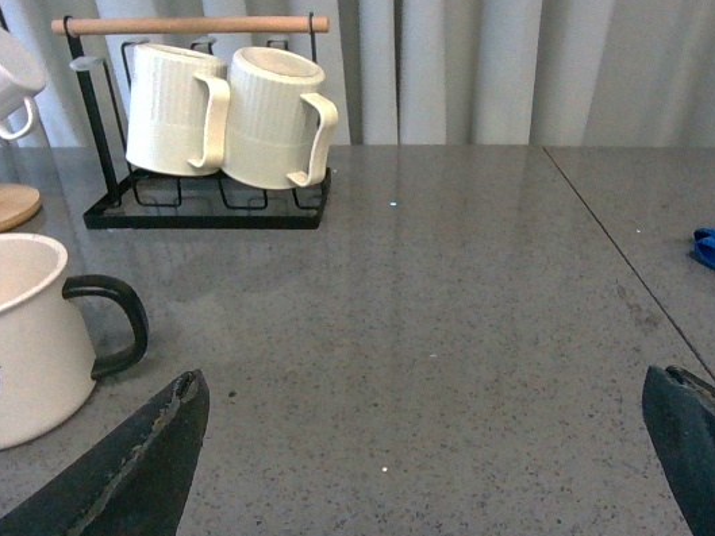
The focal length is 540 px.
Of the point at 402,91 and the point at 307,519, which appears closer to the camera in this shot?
the point at 307,519

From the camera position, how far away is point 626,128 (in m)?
0.723

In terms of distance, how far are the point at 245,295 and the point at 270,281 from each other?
26mm

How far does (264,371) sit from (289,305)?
7.2cm

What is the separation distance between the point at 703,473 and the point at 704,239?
427 mm

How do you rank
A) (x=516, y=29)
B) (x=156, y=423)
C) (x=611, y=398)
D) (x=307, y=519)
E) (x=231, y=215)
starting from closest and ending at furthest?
(x=156, y=423) → (x=307, y=519) → (x=611, y=398) → (x=231, y=215) → (x=516, y=29)

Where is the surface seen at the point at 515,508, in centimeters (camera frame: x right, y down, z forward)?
(7.5, 11.4, 25.3)

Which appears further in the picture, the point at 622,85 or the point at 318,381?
the point at 622,85

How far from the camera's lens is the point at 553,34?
0.663 m

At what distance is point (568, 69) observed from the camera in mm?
675

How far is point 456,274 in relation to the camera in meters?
0.433

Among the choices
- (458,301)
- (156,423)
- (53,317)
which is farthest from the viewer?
(458,301)

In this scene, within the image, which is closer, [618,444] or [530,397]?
[618,444]

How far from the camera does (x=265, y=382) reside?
331 millimetres

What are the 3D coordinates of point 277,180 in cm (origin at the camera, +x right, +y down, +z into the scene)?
(-6.9, -7.6, 46.4)

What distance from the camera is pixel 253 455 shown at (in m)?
0.284

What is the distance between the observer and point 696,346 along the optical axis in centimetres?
35.1

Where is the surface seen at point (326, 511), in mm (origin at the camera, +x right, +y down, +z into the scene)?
(-15, 115, 256)

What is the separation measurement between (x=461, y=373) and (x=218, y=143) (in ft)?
0.895

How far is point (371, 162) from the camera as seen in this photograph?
2.163 feet

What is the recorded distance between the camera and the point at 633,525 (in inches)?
9.60

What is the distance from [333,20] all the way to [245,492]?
22.30 inches

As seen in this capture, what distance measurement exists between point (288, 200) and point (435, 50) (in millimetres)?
278
